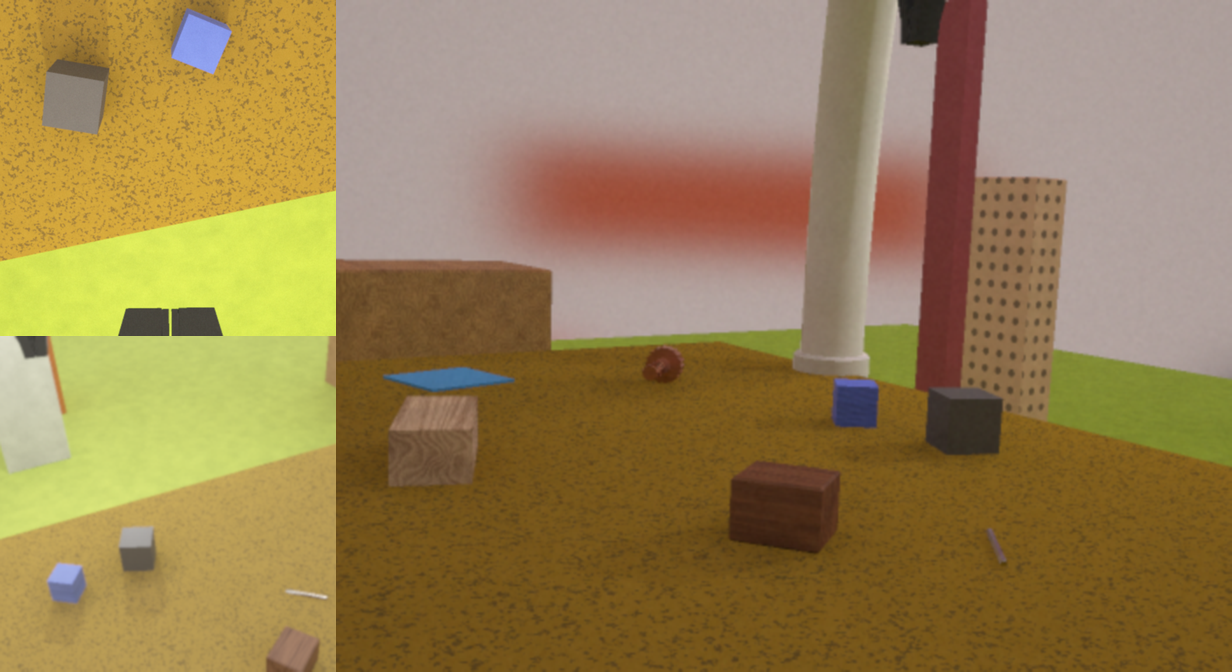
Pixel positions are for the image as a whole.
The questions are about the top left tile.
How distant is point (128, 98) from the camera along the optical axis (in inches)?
17.65

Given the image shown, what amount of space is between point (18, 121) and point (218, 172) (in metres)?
0.188

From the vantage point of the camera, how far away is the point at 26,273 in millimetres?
1250

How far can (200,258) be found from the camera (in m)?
1.237

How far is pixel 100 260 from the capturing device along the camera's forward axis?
123.7 centimetres

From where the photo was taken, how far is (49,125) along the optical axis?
0.411m

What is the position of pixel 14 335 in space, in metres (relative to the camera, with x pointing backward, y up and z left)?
(-1.329, -0.434, 0.396)

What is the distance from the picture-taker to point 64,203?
491mm

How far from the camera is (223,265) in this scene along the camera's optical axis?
1.246 meters

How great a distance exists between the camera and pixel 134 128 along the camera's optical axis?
1.509 feet

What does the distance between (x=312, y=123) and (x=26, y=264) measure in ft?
3.122

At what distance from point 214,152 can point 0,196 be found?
0.676 feet

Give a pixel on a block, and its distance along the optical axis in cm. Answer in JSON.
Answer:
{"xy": [200, 40], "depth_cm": 39.3}

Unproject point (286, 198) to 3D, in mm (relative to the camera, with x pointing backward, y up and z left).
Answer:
(-490, -29, -114)
